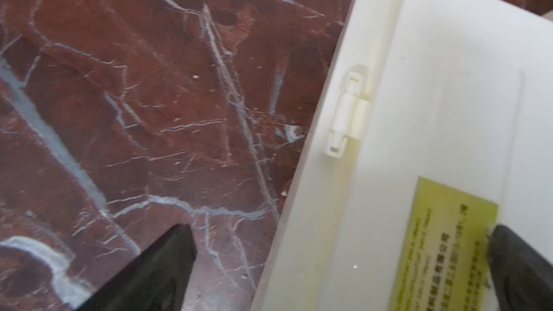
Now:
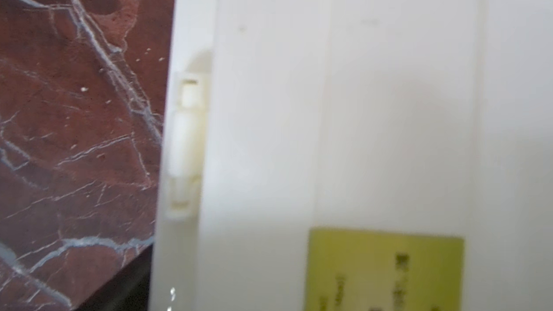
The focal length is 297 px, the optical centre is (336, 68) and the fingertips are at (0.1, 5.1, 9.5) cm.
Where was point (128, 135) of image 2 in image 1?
[221, 120]
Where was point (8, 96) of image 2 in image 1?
[135, 69]
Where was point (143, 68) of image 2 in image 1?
[245, 71]
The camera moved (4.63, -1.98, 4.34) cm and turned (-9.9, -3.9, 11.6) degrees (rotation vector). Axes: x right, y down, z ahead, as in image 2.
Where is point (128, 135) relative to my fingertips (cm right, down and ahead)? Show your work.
In image 1: (221, 120)
Lens distortion: small
With the camera's turn undone = (221, 120) rotated by (9.9, 3.9, -11.6) degrees = (253, 87)
Parallax in x = 253 - 128 = 125 px
Pixels from centre = 253 - 336 = -83 px
Depth = (focal length · move right - pixels from centre · move ahead) / parallax = (297 · 4.63 - (-83) · 4.34) / 125 = (1375.11 - (-360.22)) / 125 = 1735.33 / 125 = 13.9 cm
Right of the camera ≈ -9.8 cm
Down from the camera ≈ 2.9 cm
From the fingertips = (right, down, depth) - fingertips = (-9.8, 2.9, 13.9) - (0.1, 5.1, 9.5) = (-9.9, -2.2, 4.4) cm
Would closing now pinch that exact spot? no
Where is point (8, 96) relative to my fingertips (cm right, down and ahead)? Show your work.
In image 1: (135, 69)
Lens distortion: small
With the camera's turn undone = (135, 69) rotated by (9.9, 3.9, -11.6) degrees = (162, 56)
Parallax in x = 162 - 8 = 154 px
Pixels from centre = 162 - 336 = -174 px
Depth = (focal length · move right - pixels from centre · move ahead) / parallax = (297 · 4.63 - (-174) · 4.34) / 154 = (1375.11 - (-755.16)) / 154 = 2130.27 / 154 = 13.8 cm
Right of the camera ≈ -15.4 cm
Down from the camera ≈ 1.2 cm
From the fingertips = (right, down, depth) - fingertips = (-15.4, 1.2, 13.8) - (0.1, 5.1, 9.5) = (-15.5, -3.9, 4.3) cm
Would closing now pinch that exact spot? no
